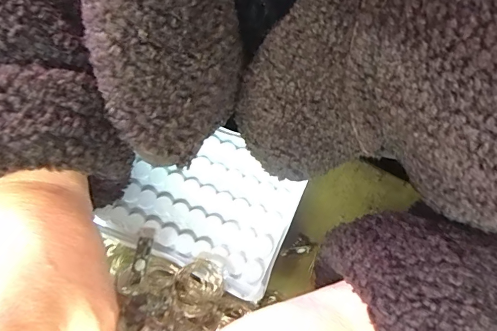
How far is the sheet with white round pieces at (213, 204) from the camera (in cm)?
24.9
